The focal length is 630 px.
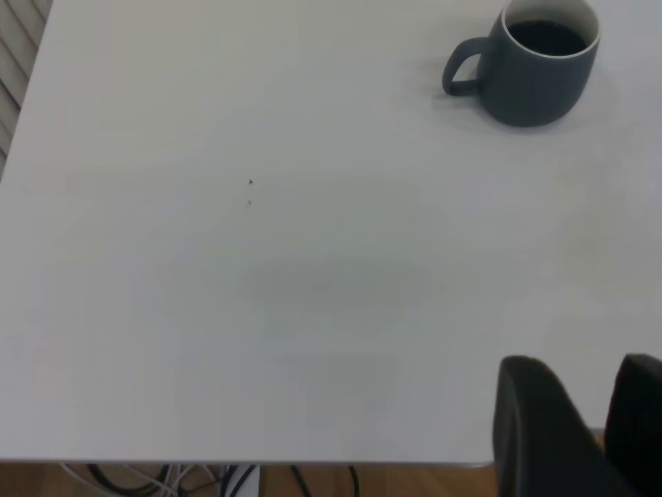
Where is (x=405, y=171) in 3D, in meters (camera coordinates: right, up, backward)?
(0.060, 0.075, -0.559)

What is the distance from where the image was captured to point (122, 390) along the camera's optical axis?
1.558ft

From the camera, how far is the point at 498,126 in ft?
1.898

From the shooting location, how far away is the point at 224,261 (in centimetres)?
52.2

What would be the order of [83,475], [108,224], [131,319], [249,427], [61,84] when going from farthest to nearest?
[83,475] > [61,84] > [108,224] > [131,319] > [249,427]

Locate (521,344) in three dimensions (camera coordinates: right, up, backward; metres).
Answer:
(0.140, -0.067, -0.485)

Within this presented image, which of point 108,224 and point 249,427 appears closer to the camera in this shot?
point 249,427

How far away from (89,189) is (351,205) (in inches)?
8.99

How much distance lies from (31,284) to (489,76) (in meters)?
0.420

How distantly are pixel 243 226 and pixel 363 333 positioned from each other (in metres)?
0.139

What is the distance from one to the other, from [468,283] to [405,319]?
0.196ft

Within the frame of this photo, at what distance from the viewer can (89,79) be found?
2.012 feet

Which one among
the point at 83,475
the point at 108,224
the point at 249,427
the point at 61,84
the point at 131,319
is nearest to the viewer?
the point at 249,427

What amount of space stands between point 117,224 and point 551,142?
38.6 centimetres

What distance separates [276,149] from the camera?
1.876 feet

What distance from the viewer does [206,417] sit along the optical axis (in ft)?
1.524

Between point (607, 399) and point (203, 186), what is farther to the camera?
point (203, 186)

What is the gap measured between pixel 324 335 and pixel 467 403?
0.117 metres

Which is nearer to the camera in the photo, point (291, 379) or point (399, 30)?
point (291, 379)

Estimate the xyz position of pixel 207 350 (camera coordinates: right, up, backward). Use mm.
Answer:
(-100, -73, -487)

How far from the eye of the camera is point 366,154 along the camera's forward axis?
56.8cm

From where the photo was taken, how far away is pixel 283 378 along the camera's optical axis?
0.477 m

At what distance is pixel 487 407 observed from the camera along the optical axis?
463 millimetres
